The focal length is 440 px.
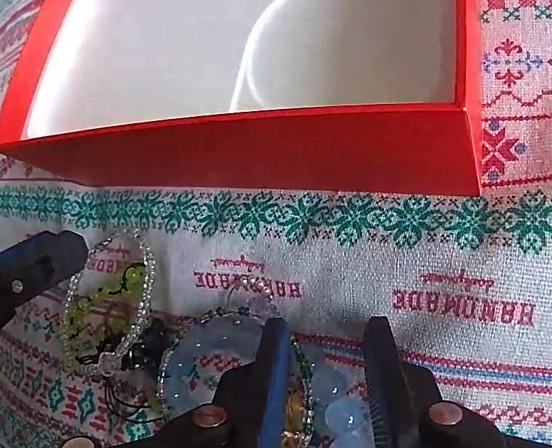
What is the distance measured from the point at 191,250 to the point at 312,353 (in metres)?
0.057

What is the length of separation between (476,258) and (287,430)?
0.078m

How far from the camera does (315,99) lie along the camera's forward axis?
10.8 cm

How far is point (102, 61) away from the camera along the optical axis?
161 millimetres

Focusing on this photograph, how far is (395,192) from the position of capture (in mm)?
126

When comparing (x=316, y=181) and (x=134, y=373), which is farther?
(x=134, y=373)

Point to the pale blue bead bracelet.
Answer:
(336, 424)

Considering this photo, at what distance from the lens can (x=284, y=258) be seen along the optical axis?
140mm

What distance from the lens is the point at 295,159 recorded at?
11.2 cm

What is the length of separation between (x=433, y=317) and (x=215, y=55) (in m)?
0.104

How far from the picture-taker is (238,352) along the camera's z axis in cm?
14.8

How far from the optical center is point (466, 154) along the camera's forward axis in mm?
88

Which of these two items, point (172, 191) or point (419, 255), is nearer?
point (419, 255)

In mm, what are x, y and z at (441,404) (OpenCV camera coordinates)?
(32, 37, 78)

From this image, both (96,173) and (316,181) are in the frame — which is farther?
(96,173)

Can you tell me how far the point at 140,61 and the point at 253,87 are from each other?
5.6 cm

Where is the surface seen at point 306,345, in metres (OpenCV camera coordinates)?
(0.009, 0.039, 0.139)

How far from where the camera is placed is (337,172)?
11.6cm
